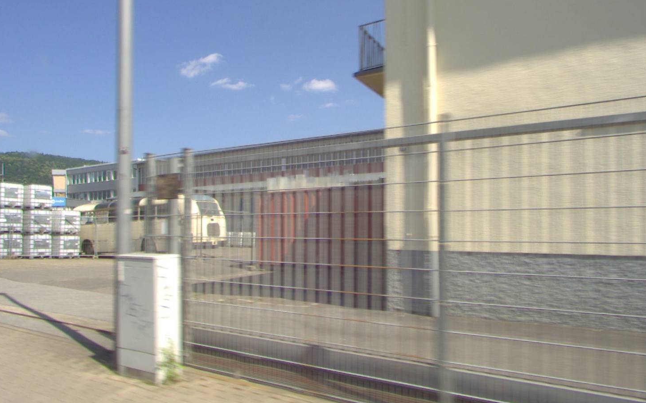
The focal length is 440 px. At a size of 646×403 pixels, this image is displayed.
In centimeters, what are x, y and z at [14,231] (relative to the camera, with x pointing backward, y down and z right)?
(-1955, 135, -1429)

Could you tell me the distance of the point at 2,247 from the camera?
763 inches

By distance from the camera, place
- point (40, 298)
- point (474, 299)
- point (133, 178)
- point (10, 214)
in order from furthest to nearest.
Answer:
1. point (10, 214)
2. point (40, 298)
3. point (474, 299)
4. point (133, 178)

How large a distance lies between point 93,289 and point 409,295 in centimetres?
752

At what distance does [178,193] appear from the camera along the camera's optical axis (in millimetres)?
4274

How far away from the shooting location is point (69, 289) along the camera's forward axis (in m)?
9.88

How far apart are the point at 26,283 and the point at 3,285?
1.75ft

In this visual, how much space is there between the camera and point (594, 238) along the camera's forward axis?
18.9 ft

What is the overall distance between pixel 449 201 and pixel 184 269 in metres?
2.58

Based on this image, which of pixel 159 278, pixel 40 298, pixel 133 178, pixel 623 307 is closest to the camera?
pixel 159 278

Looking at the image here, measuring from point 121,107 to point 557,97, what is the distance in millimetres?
5459

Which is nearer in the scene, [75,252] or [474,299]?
[474,299]

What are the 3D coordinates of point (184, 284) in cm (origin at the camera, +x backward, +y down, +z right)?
(-421, 78, -136)

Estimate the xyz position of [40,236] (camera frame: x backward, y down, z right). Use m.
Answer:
(-20.22, 1.61, -13.49)

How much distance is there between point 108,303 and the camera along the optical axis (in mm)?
8243

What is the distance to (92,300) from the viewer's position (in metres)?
8.54

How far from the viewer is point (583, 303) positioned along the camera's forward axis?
19.0 ft

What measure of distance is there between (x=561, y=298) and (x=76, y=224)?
21.6m

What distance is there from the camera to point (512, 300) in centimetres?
617

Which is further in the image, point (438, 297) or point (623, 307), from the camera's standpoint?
point (438, 297)

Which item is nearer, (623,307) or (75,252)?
(623,307)

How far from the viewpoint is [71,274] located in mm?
12771

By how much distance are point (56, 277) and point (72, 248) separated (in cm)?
1006
